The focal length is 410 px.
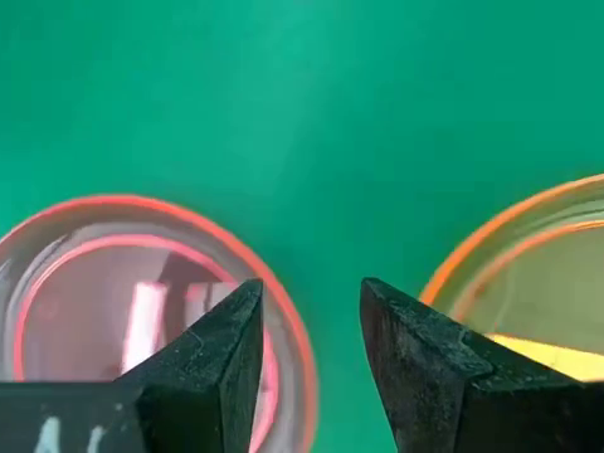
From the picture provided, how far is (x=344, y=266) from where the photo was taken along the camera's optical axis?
6.54 inches

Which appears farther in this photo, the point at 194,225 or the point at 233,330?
the point at 194,225

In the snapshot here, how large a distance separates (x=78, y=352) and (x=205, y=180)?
0.097m

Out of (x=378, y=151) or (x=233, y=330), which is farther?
(x=378, y=151)

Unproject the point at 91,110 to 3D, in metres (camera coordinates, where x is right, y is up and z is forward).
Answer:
(-0.088, 0.049, 0.164)

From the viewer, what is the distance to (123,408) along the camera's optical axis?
0.109ft

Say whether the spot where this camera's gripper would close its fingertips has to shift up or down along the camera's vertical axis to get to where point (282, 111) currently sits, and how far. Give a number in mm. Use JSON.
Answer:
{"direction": "up", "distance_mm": 65}

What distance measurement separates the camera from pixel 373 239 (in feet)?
0.539

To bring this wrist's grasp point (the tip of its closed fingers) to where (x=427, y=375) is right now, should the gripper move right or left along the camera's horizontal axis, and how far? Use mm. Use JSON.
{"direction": "right", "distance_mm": 18}

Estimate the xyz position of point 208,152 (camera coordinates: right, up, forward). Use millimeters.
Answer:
(-38, 30, 164)

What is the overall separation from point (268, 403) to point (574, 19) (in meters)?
0.186

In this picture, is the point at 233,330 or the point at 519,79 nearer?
the point at 233,330

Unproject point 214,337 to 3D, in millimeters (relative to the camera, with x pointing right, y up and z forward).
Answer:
(-15, -19, 70)

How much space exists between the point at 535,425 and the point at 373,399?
137 mm

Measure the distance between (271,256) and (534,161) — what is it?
0.106 metres

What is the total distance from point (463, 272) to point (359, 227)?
0.143ft

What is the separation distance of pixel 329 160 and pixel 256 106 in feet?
0.118

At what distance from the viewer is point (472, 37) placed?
15.4 centimetres

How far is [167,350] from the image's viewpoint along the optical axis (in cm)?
6.5

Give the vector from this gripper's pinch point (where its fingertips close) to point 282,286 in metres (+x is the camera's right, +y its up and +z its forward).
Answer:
(-0.011, -0.005, 0.059)

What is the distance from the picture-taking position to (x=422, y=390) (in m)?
0.072

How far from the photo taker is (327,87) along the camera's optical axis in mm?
159

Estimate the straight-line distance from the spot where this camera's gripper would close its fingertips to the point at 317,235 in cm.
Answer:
5.8

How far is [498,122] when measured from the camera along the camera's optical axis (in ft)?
0.513

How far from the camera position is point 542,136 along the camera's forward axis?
0.156 m
